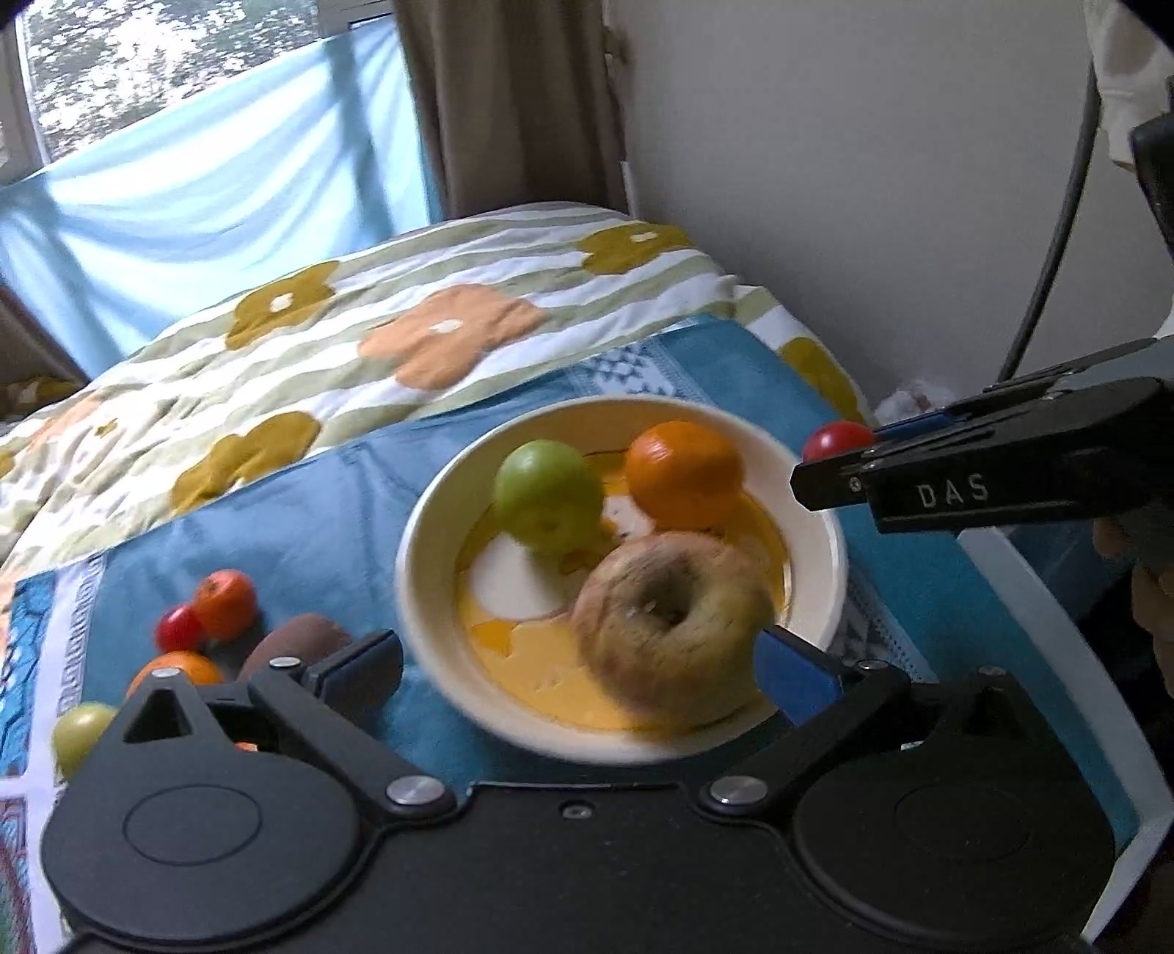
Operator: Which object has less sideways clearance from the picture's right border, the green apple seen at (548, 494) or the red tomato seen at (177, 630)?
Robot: the green apple
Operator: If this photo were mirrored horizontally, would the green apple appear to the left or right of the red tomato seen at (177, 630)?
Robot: left
